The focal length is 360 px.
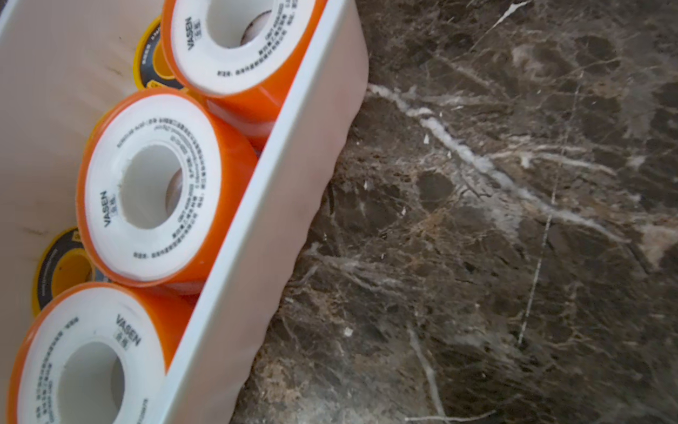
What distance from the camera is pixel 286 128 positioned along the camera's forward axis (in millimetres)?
113

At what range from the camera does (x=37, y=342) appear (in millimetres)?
145

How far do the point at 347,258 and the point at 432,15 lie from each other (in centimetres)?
11.8

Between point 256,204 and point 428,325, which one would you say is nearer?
point 256,204

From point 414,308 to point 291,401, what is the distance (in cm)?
6.8

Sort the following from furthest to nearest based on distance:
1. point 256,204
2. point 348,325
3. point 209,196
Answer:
point 348,325 → point 209,196 → point 256,204

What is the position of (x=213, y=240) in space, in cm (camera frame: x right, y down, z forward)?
(-4.4, 1.0, 13.1)

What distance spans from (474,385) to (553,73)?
0.127m

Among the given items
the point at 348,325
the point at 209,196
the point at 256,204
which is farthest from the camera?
the point at 348,325

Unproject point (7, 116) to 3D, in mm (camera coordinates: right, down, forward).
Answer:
(-158, -42, 185)

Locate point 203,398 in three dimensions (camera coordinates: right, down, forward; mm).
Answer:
(-46, 60, 124)

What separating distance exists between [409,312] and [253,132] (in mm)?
99

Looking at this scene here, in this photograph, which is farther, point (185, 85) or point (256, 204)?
point (185, 85)

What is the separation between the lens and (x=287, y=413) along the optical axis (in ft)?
0.526

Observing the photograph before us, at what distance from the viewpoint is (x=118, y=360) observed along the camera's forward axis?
5.56 inches

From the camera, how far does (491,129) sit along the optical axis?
0.520 feet

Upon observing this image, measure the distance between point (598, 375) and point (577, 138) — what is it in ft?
0.283

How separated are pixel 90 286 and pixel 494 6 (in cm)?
20.5

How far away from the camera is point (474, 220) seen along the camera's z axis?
152mm

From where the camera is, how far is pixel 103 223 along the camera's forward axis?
5.96 inches

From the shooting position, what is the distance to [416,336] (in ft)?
0.489

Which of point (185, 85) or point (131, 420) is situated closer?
point (131, 420)

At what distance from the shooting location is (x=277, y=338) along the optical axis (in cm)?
17.0
